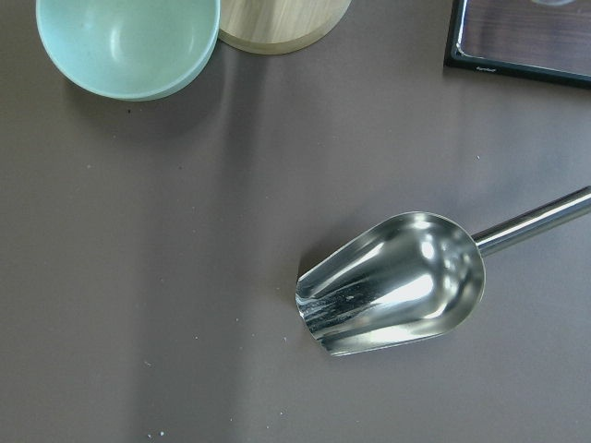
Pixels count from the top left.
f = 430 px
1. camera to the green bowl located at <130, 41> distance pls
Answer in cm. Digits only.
36
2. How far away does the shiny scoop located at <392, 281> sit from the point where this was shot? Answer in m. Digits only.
0.34
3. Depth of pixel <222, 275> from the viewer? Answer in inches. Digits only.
14
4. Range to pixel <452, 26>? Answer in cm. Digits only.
36
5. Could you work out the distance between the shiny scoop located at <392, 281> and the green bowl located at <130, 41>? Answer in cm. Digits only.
30
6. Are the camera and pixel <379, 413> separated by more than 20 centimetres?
yep
